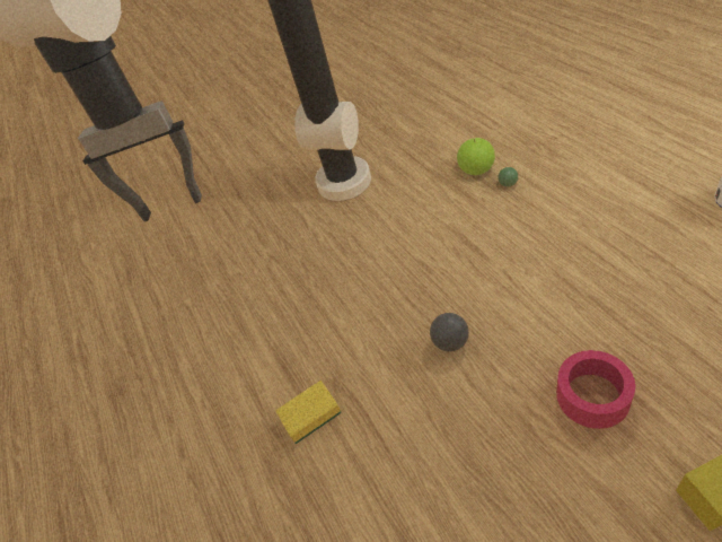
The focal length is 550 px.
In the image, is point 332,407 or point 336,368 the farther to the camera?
point 336,368

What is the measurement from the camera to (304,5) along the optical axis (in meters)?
0.984

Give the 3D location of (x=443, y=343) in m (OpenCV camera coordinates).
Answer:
(0.138, 0.121, 0.912)

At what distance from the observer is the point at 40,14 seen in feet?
1.808

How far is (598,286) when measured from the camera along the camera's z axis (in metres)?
0.973

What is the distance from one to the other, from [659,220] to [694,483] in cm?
52.9

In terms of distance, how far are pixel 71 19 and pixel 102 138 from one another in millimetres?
145

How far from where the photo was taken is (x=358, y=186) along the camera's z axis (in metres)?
1.259

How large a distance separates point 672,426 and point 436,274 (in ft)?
1.532

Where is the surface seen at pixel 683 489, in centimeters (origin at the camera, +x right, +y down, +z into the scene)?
(42.1, 28.5, 71.5)

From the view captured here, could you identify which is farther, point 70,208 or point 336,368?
point 70,208

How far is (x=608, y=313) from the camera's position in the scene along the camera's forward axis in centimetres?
93.3

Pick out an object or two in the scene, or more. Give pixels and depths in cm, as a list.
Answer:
- ball [449,332]: 90.5 cm
- sponge [308,411]: 89.9 cm

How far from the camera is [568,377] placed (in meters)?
0.822

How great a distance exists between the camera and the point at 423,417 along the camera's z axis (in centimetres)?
88.2

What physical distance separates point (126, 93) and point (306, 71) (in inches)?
19.04

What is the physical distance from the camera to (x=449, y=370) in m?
0.927

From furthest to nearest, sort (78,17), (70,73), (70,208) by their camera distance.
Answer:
(70,208) → (70,73) → (78,17)
